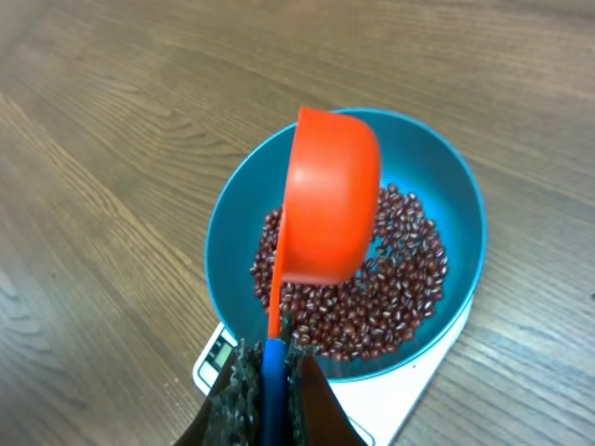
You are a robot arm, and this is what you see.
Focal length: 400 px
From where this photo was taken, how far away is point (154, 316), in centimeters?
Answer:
Roughly 38.2cm.
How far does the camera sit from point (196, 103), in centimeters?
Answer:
Roughly 47.9cm.
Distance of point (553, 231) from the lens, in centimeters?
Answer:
Roughly 29.0cm.
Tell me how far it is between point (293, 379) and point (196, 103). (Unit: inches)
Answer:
Roughly 18.0in.
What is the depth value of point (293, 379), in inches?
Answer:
Roughly 2.9in.
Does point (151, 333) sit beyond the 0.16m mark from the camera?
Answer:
Yes.
